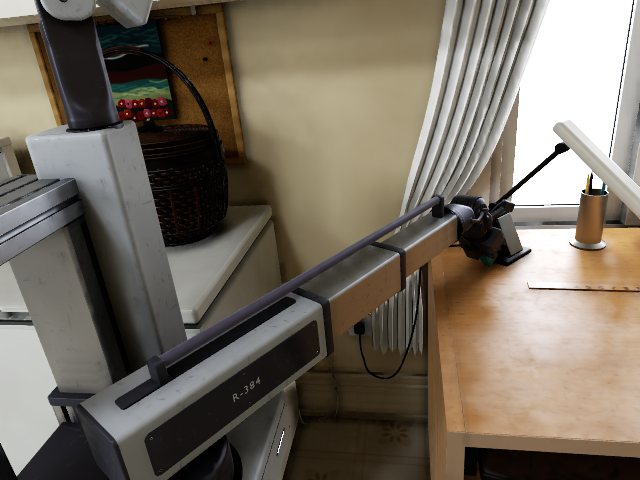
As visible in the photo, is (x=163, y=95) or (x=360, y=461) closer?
(x=163, y=95)

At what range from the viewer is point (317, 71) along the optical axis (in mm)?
1344

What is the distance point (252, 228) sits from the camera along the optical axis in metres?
1.322

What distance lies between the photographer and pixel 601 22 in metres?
2.633

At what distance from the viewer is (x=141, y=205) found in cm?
65.7

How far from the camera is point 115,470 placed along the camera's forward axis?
515 mm

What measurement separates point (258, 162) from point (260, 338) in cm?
94.0

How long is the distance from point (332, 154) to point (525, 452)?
921 mm

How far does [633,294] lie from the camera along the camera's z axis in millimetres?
1050

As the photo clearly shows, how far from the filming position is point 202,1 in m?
1.202

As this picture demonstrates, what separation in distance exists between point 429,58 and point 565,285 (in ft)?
2.192

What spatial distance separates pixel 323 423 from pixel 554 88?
7.511 feet

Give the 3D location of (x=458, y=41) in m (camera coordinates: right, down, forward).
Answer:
(0.346, -0.496, 1.211)

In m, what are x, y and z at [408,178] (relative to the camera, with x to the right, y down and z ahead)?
(0.252, -0.175, 1.381)

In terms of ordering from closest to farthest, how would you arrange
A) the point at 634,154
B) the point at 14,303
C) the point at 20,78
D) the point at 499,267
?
the point at 14,303
the point at 499,267
the point at 634,154
the point at 20,78

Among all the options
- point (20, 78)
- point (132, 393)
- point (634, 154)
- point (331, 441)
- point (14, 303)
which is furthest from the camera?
point (331, 441)

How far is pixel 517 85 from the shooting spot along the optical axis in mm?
1200

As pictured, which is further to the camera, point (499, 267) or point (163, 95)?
point (163, 95)

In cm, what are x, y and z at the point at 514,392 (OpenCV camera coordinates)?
(32.7, 25.6, 81.5)

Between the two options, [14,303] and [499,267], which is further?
[499,267]

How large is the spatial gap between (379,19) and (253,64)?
36.6 cm

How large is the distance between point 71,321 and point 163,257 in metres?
0.147

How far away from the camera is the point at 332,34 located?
129.9cm
